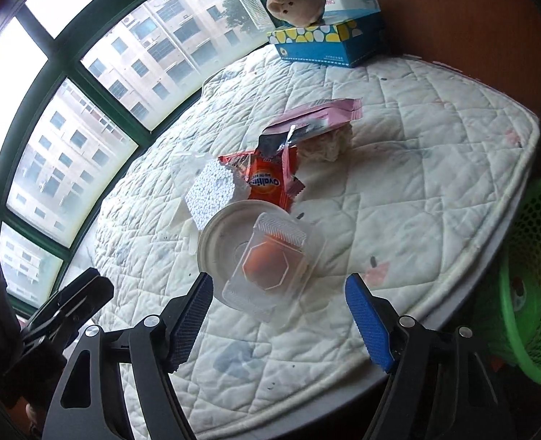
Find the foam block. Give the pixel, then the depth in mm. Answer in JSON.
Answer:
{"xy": [214, 193], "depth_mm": 211}

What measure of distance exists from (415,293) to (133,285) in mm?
377

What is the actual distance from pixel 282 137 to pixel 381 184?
0.11m

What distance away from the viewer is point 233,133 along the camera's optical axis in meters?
0.36

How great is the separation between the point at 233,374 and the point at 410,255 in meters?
0.18

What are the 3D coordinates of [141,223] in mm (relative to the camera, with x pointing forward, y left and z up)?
(379, 249, -8)

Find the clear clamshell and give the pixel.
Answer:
(274, 263)

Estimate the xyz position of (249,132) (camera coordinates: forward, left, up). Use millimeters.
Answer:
(338, 35, 141)

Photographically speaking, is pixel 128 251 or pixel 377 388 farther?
pixel 128 251

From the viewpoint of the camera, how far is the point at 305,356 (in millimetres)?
148

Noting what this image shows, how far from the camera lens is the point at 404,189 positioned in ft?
0.57

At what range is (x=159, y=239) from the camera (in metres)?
0.32

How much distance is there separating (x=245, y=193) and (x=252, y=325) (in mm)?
120

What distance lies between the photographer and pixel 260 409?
14.0 centimetres

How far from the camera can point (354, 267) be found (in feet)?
0.55

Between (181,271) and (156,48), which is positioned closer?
(181,271)

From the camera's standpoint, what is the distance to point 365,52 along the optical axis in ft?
0.93

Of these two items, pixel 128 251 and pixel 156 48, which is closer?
pixel 128 251

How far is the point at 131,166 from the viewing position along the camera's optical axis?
22.91 inches
